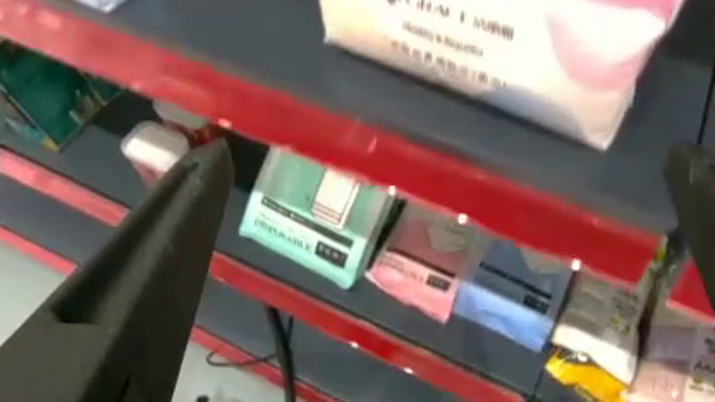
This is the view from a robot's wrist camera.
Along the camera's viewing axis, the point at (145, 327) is 9 cm out.
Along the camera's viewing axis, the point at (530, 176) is 33 cm out.
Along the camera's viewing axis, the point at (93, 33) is 43 cm out.
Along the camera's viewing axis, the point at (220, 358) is 120 cm out.
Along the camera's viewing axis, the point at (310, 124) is 38 cm out.
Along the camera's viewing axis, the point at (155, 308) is 9 cm out.
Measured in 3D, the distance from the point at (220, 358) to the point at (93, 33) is 89 cm.
